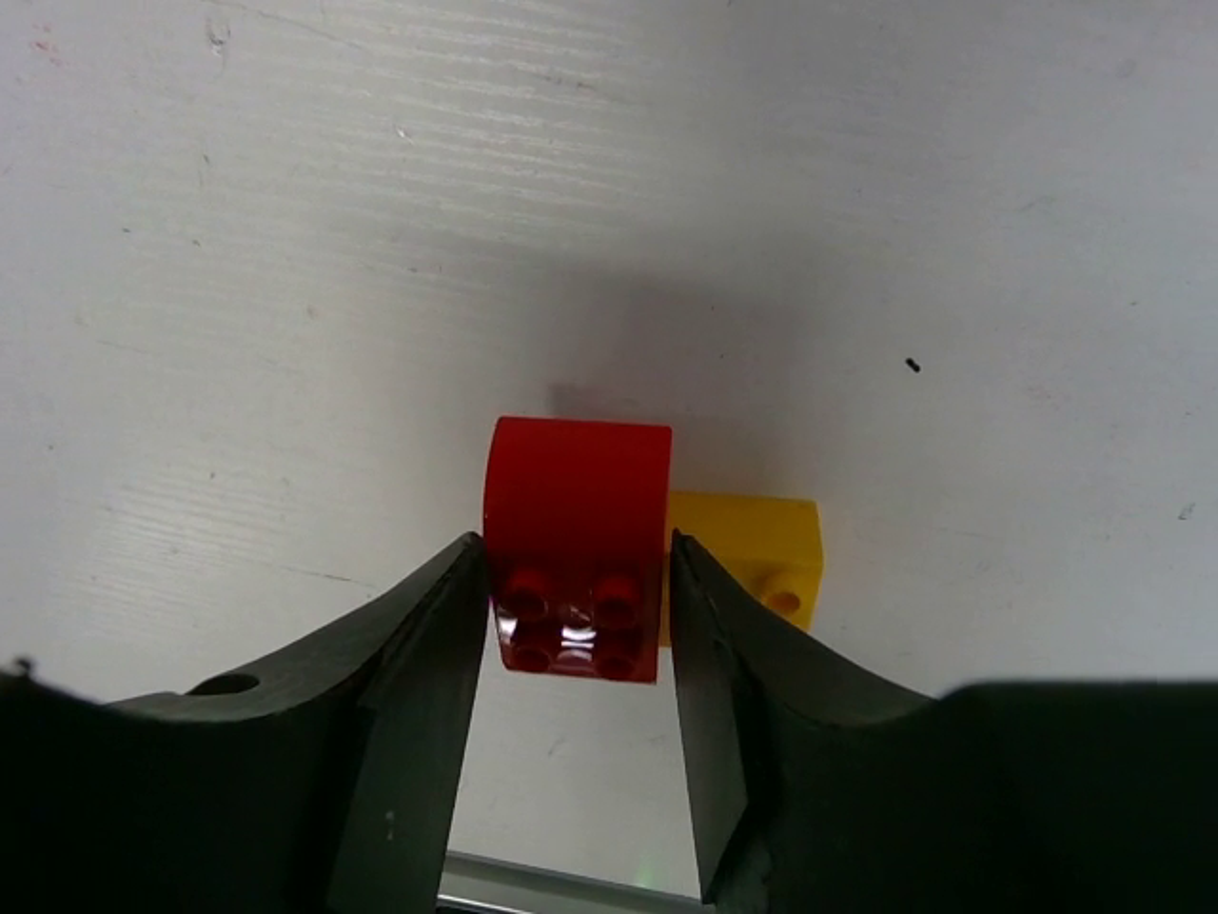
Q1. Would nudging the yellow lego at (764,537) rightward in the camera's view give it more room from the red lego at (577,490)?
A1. Yes.

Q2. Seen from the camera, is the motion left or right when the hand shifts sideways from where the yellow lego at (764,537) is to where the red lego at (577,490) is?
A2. Left.

